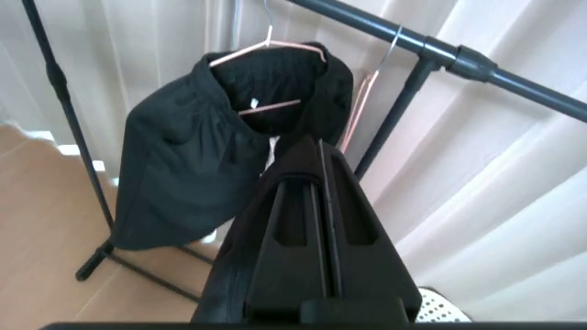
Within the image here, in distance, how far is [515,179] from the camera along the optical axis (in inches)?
26.51

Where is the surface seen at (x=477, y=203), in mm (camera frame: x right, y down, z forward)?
(476, 99, 765)

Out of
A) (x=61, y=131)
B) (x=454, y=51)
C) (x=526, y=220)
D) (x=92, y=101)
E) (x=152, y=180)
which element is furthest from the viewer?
(x=61, y=131)

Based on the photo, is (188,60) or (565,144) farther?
(188,60)

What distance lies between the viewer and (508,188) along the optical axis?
69.6 cm

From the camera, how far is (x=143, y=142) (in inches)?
18.64

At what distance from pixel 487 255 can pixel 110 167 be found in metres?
1.582

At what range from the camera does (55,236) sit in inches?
49.64

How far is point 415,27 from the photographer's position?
0.563 m

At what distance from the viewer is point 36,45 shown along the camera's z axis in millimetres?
1039

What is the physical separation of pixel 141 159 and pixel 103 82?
2.437 ft

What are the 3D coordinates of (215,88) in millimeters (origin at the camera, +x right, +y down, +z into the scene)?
(-110, -111, 437)

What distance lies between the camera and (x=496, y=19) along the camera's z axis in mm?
523

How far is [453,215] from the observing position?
82.1 centimetres

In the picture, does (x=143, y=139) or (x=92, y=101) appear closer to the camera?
(x=143, y=139)

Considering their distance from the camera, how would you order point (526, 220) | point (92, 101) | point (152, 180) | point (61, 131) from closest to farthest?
point (152, 180), point (526, 220), point (92, 101), point (61, 131)

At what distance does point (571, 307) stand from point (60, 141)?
2144 millimetres

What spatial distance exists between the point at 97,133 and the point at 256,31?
99.5 centimetres

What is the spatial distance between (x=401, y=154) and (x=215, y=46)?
55.5 cm

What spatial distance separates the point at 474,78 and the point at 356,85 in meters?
0.325

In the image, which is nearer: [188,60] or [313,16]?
[313,16]

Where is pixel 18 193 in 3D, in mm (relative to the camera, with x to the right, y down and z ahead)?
(-1242, 135, 1347)

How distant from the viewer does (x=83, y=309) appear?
3.664 ft
